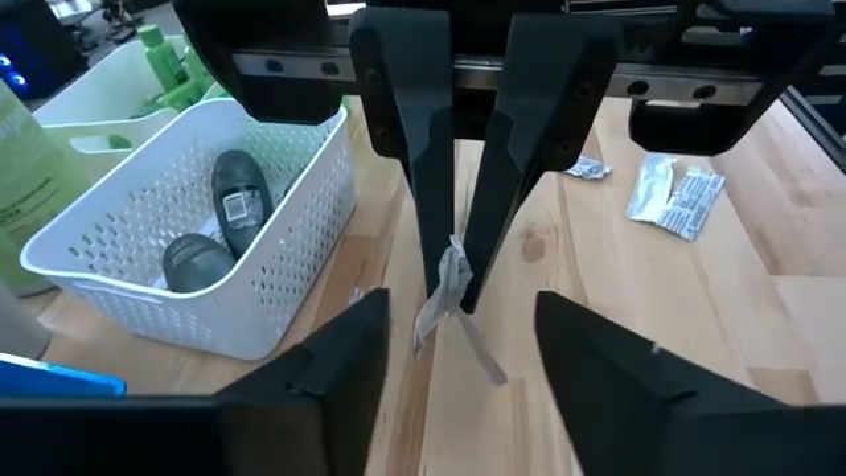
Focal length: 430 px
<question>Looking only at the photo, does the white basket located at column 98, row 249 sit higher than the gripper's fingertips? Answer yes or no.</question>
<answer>yes</answer>
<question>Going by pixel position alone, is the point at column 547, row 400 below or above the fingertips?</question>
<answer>below</answer>
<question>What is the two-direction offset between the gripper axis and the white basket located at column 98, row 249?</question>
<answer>0.236 m to the left, 0.050 m down</answer>
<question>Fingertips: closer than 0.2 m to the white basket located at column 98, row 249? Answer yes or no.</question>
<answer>no</answer>
